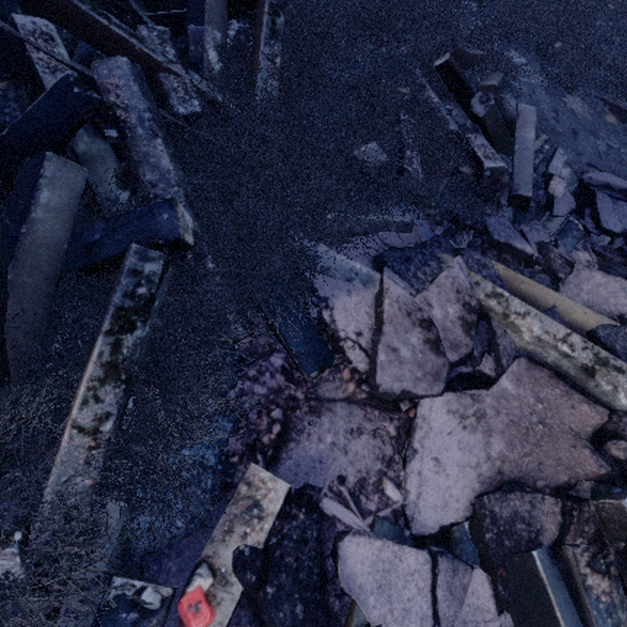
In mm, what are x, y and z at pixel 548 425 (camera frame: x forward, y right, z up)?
(2700, 1392, -645)

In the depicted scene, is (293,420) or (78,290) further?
(293,420)

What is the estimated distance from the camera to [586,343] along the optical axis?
2.89 m

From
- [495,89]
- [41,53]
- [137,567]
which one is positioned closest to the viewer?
[137,567]

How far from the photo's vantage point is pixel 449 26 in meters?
5.14

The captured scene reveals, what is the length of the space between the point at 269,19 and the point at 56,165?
2.14 meters

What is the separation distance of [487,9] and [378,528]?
6290 mm

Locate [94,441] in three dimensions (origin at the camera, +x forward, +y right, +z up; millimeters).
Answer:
(1945, -812, -463)

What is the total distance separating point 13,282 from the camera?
2.00m

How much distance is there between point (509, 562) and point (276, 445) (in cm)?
126

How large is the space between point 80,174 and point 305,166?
1.31m

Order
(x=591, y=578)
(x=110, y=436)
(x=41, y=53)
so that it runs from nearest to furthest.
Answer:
(x=110, y=436), (x=591, y=578), (x=41, y=53)

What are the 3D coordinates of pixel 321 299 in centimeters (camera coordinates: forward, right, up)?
(286, 6, 10)

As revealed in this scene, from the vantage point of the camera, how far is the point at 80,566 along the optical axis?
1.95 m

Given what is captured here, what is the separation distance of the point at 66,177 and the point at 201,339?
3.13ft

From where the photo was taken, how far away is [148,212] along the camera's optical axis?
7.44ft

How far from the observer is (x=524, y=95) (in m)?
5.25

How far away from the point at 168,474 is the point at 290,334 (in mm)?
831

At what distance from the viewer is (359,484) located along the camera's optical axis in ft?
8.30

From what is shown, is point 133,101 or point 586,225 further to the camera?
point 586,225

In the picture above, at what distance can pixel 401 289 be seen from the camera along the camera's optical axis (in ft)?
9.65

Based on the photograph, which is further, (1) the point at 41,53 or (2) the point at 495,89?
(2) the point at 495,89

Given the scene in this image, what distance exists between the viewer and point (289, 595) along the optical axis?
2115mm
